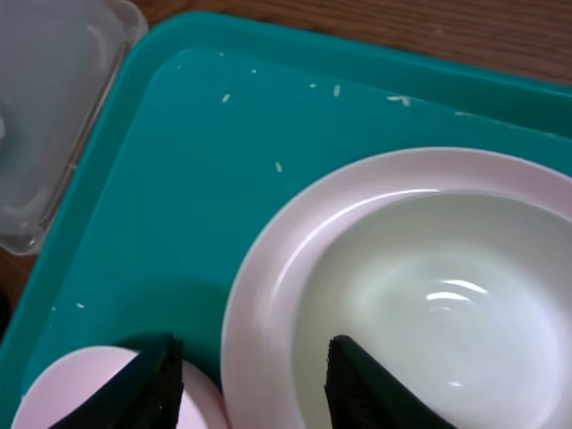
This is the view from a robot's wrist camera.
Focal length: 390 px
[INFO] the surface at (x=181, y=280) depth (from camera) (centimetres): 21.9
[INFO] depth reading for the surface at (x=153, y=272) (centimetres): 22.5
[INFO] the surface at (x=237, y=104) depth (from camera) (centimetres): 23.0
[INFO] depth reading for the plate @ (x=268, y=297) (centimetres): 18.6
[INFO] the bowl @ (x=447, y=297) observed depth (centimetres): 17.7
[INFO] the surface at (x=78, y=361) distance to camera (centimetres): 17.3
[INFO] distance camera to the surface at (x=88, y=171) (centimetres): 23.8
